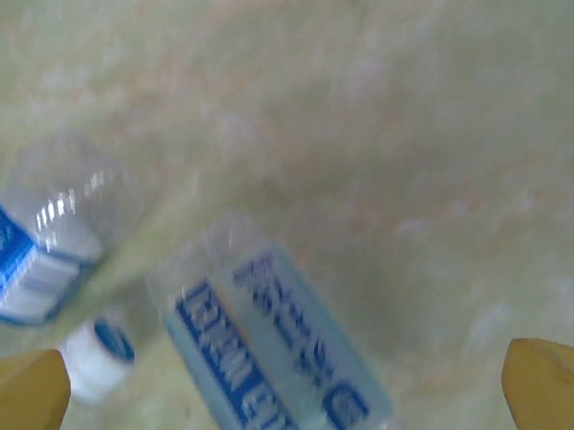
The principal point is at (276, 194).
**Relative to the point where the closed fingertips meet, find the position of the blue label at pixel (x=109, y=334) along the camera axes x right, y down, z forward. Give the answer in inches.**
-3.0, 1.0, 4.0

